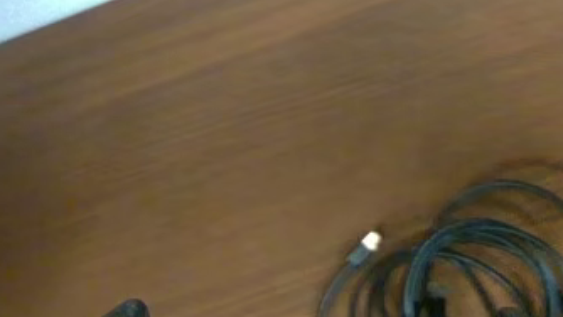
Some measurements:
Prompt: How much is the distance from pixel [122, 268] to pixel [364, 24], in cm? A rough figure will do. Answer in JSON.
Response: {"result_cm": 34}

Prompt: Pixel [152, 19] — depth, in cm? A rough figure will do. Answer in JSON.
Response: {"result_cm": 65}

Prompt: From where this photo was taken, how far away is pixel [246, 220], in cm? A rough figure will do. Answer in JSON.
Response: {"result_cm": 51}

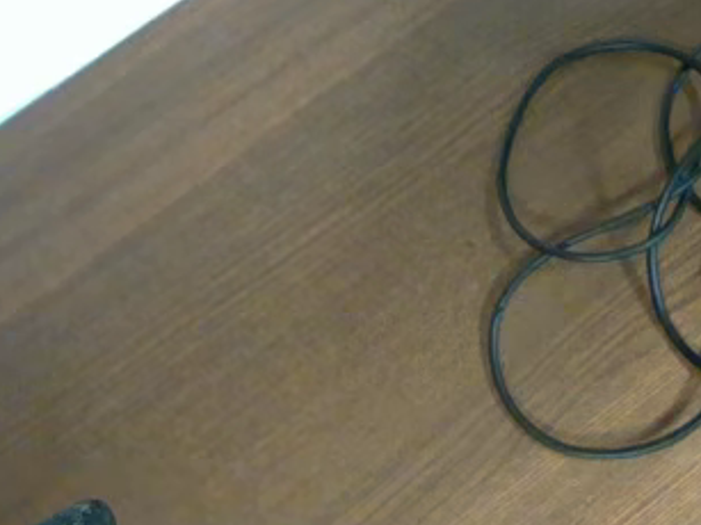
Prompt: How much is the distance from pixel [288, 430] to pixel [142, 115], in cm? A rough figure will do. Answer in JSON.
Response: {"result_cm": 26}

Prompt: Pixel [119, 307] — depth, in cm? A rough figure will do. Answer in JSON.
Response: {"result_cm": 52}

Prompt: From where this photo was taken, how far away is pixel [142, 115], in cm? A rough figure will do. Answer in JSON.
Response: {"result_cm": 58}

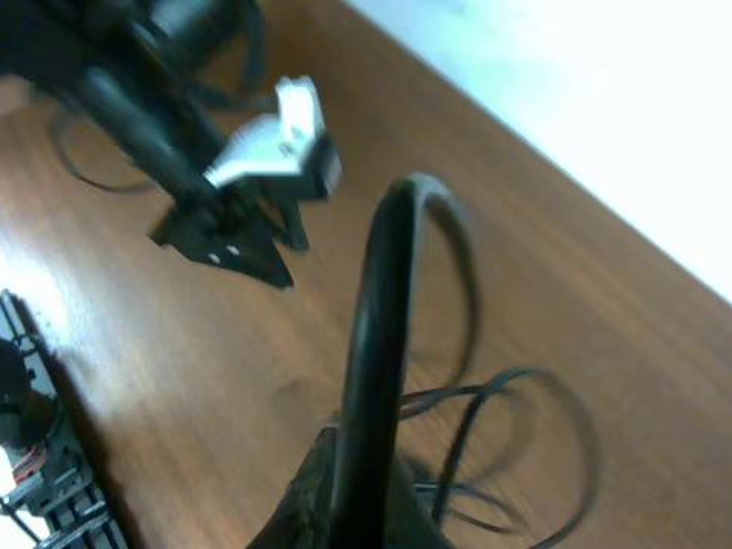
Prompt: How much is the distance from pixel [293, 304] to pixel [447, 183], in cm? A rough figure will do. Answer in JSON.
Response: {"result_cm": 30}

Prompt: Pixel [447, 183] — depth, in cm? A rough figure will do. Answer in JSON.
Response: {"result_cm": 75}

Prompt: From where this photo was taken, how far away is pixel [446, 436], in cm? A rough figure will do. Answer in JSON.
Response: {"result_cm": 57}

